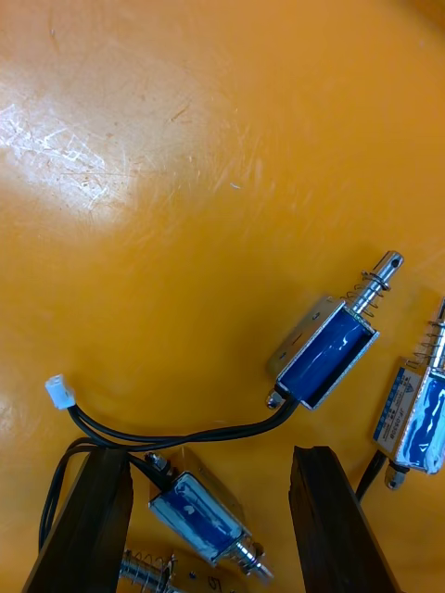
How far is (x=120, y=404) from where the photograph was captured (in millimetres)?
112

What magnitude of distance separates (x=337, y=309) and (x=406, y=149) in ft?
0.173

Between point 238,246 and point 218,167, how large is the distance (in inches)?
0.92

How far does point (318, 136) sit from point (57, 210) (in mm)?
77

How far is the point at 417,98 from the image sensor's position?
0.345 ft

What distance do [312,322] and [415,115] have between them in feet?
0.224

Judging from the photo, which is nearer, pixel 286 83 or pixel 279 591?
pixel 286 83

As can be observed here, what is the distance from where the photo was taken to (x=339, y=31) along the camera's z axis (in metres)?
0.100

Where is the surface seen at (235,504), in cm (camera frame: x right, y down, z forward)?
(0.7, 7.0, 11.6)

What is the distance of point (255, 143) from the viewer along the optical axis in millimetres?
103

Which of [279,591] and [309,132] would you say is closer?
[309,132]

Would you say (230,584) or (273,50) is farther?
(230,584)

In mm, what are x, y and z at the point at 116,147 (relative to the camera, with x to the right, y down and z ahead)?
(-27, -38, 100)

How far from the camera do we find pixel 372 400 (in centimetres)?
11.9

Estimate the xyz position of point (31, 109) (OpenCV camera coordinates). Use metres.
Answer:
(-0.049, -0.047, 0.096)

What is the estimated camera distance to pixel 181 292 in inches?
4.25

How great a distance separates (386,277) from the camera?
10.8 cm

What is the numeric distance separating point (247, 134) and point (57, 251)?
63 millimetres

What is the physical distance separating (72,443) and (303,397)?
72mm

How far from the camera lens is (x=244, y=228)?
0.107 metres

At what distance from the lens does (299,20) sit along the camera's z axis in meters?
0.099
